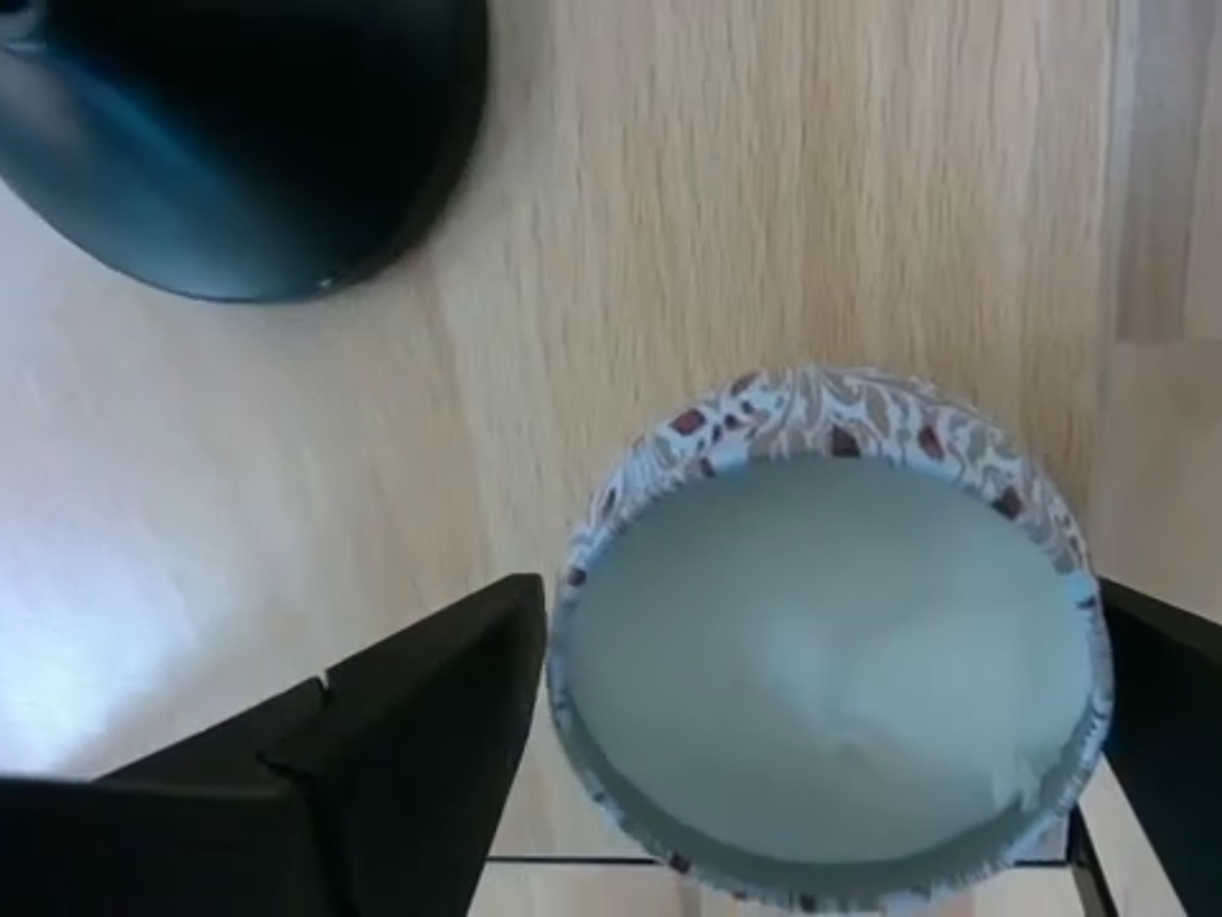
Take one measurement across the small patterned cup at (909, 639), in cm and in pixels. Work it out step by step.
Real size ≈ 5.9 cm
Opposite edges: (551, 639), (1108, 639)
Apparent size = 1108 − 551 = 557 px
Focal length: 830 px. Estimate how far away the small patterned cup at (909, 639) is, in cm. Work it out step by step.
Distance = focal length × real size / apparent size = 830 × 5.9 / 557 = 8.8 cm
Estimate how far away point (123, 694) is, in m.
0.13
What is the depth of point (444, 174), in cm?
9.8
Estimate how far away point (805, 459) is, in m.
0.08
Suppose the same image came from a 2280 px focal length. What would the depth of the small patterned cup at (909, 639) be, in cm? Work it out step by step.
Distance = focal length × real size / apparent size = 2280 × 5.9 / 557 = 24.2 cm
